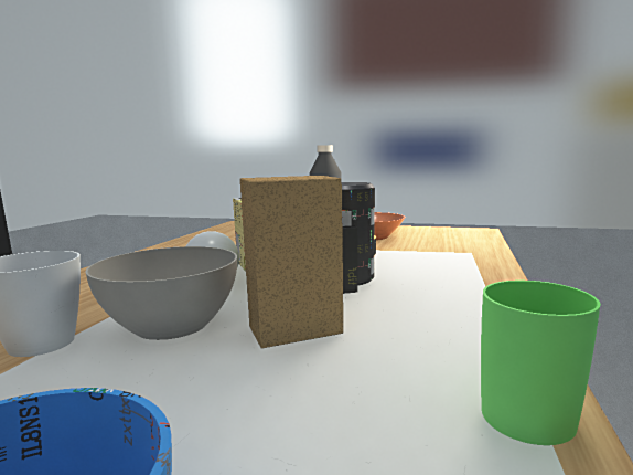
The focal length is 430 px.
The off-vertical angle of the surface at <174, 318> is 31 deg.
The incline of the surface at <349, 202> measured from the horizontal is 90 deg.
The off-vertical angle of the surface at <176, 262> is 14 deg.
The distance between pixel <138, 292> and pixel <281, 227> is 0.123 m.
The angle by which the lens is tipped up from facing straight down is 79 deg.
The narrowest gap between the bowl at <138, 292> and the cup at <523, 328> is 0.221 m.
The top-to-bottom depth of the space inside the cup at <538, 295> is 0.076 m.
